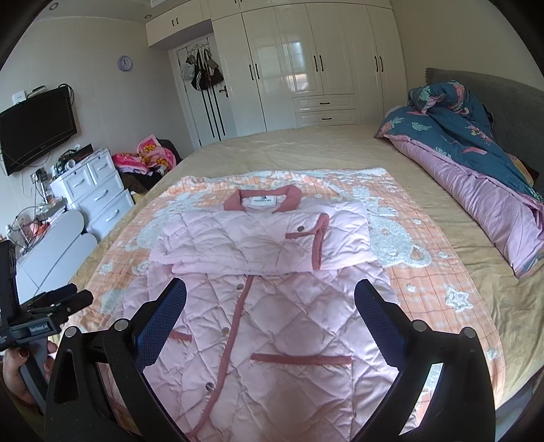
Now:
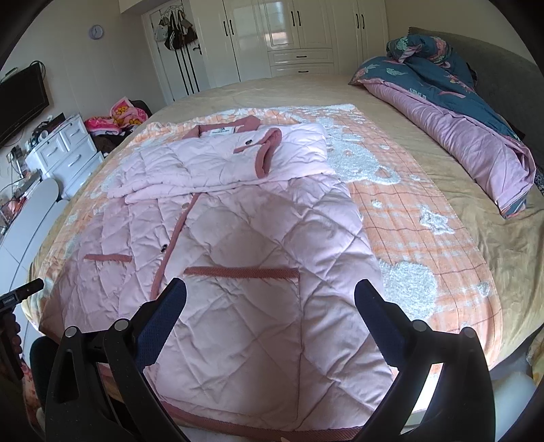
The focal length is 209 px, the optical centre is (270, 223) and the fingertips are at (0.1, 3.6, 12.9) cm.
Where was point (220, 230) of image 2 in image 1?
[281, 320]
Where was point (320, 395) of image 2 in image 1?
out of view
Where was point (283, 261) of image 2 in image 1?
[339, 351]
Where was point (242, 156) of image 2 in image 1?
[296, 246]
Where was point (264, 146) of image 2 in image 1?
[317, 237]
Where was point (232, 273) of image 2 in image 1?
[296, 361]
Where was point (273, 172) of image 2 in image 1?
[325, 262]
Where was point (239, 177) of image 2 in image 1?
[296, 269]
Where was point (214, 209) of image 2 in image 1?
[272, 296]
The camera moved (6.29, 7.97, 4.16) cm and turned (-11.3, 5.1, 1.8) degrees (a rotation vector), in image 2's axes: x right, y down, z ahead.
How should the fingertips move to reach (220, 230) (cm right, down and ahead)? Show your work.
In image 1: (281, 320)
Lens distortion: too large to triangulate
Depth ≈ 28.9 cm
Right of the camera ≈ -7.1 cm
Down from the camera ≈ 1.0 cm
Offset = (right, down, depth) - fingertips = (-7.1, 1.0, 28.9) - (0.1, 3.6, 12.9) = (-7.2, -2.6, 16.0) cm
If I closed now, would that point be between the fingertips? no
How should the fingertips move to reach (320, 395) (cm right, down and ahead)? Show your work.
In image 1: out of view, so can't triangulate
Depth ≈ 12.5 cm
Right of the camera ≈ 4.1 cm
Down from the camera ≈ 14.3 cm
Offset = (right, down, depth) - fingertips = (4.1, 14.3, 12.5) - (0.1, 3.6, 12.9) = (4.0, 10.7, -0.4) cm
If I closed now, would that point be between the fingertips? no
